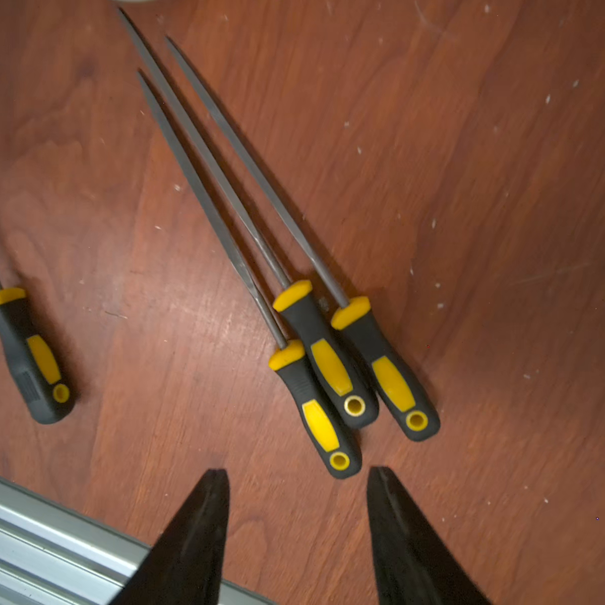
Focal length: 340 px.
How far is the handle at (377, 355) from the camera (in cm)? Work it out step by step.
Real size ≈ 6.0 cm
Edges: (347, 306), (428, 437)
Size in the image = √((428 − 347)² + (437 − 306)²) = 154 px
Distance = focal length × real size ÷ size in the image = 340 × 6.0 ÷ 154 = 13.2 cm
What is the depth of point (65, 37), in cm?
12.9
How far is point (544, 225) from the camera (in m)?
0.13
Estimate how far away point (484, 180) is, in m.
0.12
